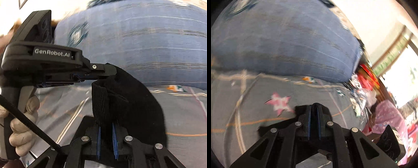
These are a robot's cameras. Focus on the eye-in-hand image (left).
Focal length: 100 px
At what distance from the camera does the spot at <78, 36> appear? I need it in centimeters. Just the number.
49.5
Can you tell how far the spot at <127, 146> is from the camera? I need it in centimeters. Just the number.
6.5
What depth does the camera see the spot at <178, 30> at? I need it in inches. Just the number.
11.7
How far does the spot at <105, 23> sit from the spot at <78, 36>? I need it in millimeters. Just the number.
171
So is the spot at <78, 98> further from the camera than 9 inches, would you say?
yes
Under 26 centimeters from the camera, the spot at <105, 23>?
no
